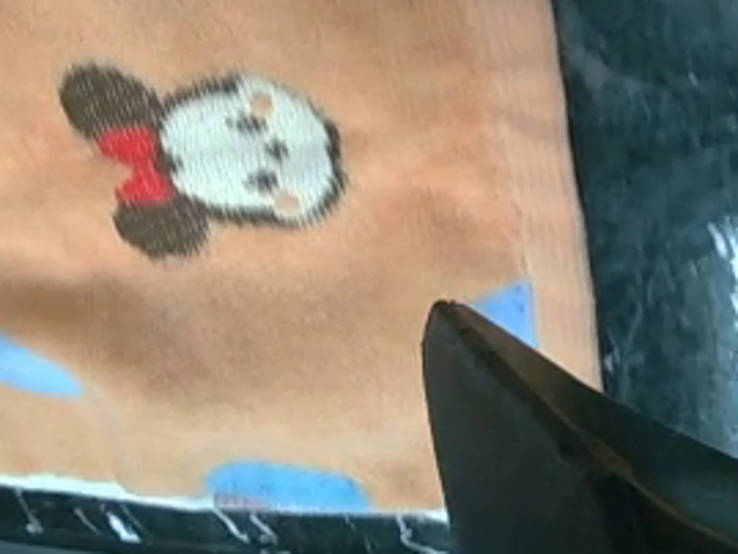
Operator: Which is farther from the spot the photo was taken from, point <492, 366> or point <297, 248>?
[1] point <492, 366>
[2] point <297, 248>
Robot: 2
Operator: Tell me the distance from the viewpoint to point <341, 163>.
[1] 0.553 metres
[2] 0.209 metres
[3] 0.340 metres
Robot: 2
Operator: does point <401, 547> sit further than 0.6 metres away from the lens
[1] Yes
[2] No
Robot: 2
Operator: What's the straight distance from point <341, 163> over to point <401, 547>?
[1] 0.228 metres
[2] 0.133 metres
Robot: 2
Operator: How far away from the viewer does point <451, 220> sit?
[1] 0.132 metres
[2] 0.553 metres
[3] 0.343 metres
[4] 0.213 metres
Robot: 4
